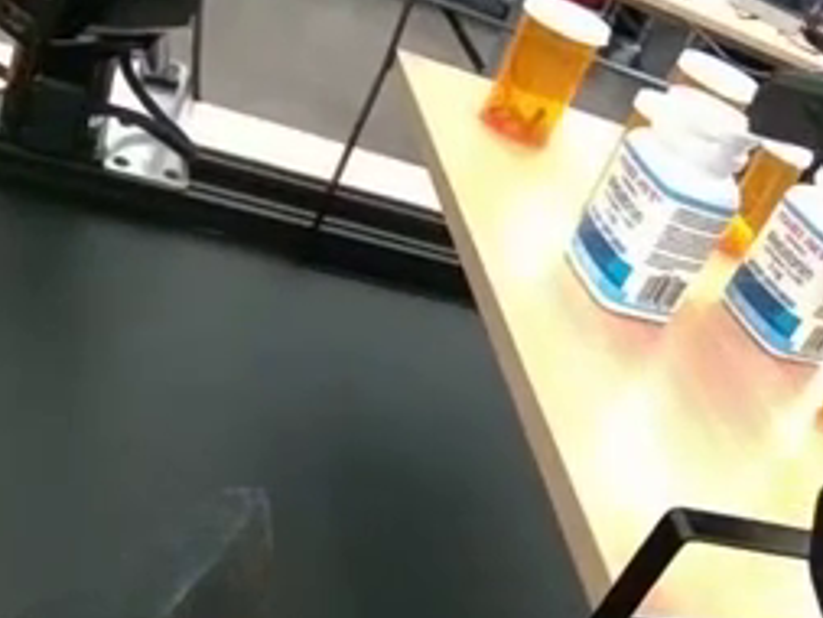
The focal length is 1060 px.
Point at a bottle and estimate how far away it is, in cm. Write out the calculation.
Pixel: (661, 206)
Opposite edges: (610, 310), (712, 100)
Apparent size = sqrt((712 - 610)**2 + (310 - 100)**2) = 233 px
True size ~ 8.9 cm
Depth = focal length * true size / apparent size = 1060 * 8.9 / 233 = 40.5 cm
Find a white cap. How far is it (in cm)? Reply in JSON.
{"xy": [544, 4], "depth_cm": 52.5}
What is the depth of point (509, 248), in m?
0.426
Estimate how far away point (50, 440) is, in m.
0.447
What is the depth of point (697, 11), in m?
2.544
